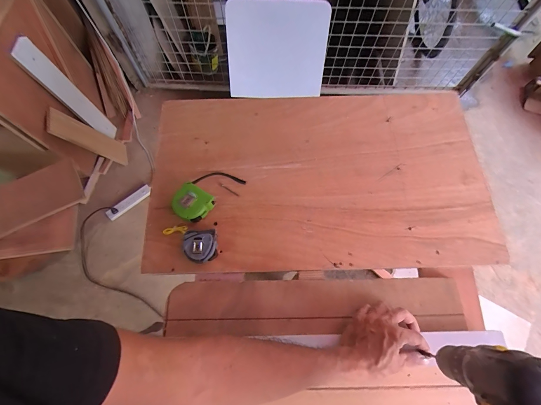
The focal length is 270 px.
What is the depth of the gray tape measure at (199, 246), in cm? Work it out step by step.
Edge pixels: (182, 246), (217, 246)
Actual size ≈ 7.1 cm
Apparent size = 217 - 182 = 35 px
Distance from the camera = focal length · actual size / apparent size = 270 · 7.1 / 35 = 54.8 cm
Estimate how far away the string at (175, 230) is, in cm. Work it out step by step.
Edge pixels: (162, 231), (187, 229)
Actual size ≈ 5.2 cm
Apparent size = √((187 - 162)² + (231 - 229)²) = 25 px
Distance from the camera = focal length · actual size / apparent size = 270 · 5.2 / 25 = 56.2 cm
